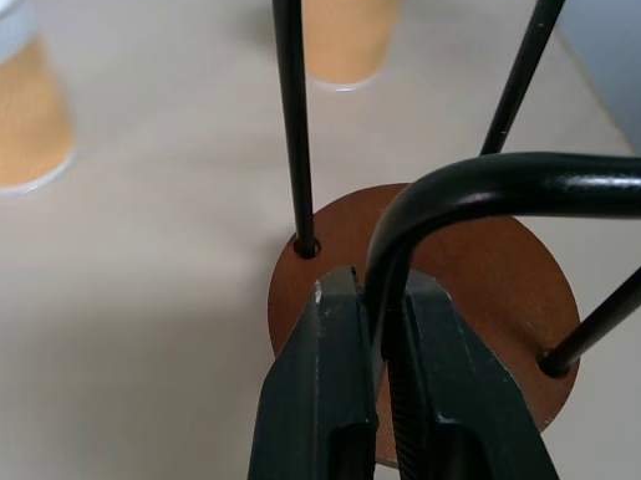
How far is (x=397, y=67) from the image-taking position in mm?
312

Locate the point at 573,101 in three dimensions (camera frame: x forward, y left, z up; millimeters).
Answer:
(295, -152, 84)

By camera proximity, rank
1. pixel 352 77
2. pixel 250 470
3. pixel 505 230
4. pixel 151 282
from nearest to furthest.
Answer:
pixel 250 470 → pixel 505 230 → pixel 151 282 → pixel 352 77

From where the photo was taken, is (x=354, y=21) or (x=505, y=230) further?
(x=354, y=21)

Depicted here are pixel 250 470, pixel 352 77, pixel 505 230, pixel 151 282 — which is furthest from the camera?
pixel 352 77

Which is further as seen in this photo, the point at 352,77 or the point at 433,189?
the point at 352,77

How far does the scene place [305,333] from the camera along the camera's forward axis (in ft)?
0.24

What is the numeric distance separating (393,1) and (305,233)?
0.19 meters

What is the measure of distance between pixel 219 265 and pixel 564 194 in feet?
0.59

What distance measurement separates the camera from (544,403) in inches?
5.40

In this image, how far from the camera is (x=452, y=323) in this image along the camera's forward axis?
7.3 centimetres

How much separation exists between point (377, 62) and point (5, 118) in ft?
0.67

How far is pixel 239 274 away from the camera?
8.62 inches

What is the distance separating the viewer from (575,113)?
28.9 cm

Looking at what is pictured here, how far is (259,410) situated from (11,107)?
0.712 ft

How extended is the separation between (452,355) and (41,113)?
0.777ft

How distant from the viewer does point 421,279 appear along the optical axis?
0.08 metres

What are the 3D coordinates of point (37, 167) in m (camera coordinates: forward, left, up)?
(0.247, 0.144, 0.037)

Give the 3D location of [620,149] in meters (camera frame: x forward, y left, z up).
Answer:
(0.274, -0.168, 0.051)

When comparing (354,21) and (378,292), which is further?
(354,21)

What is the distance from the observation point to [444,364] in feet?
0.22

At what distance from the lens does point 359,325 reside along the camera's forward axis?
2.83 inches

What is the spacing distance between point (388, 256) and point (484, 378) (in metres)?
0.02
